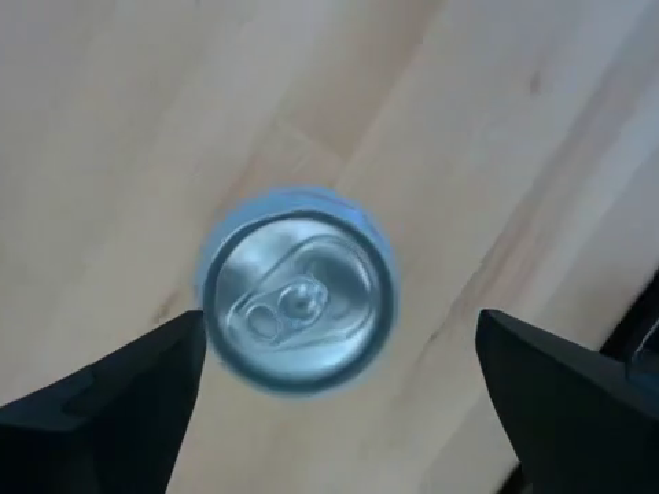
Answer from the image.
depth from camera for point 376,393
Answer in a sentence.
Seen from the camera, point 376,393 lies at a depth of 26.1 centimetres.
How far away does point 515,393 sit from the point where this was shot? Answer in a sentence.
The distance between the lens and point 515,393 is 9.0 centimetres.
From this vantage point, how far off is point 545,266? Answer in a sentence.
The depth of point 545,266 is 26.3 centimetres.
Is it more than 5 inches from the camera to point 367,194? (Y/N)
Y
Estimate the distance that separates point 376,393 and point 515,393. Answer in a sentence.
In the real scene, point 376,393 and point 515,393 are separated by 18.0 centimetres, point to point.
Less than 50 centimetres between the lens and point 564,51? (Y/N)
Y
